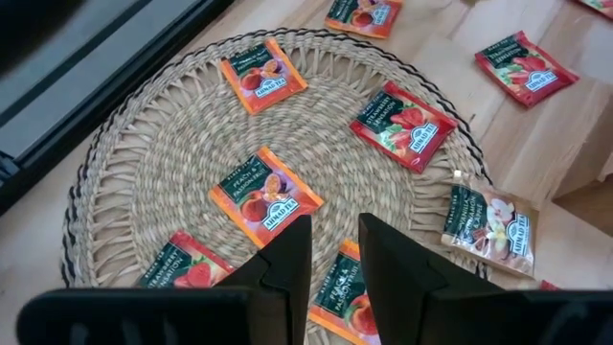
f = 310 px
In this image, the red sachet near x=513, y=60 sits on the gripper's right.
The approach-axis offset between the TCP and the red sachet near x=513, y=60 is 230 millimeters.
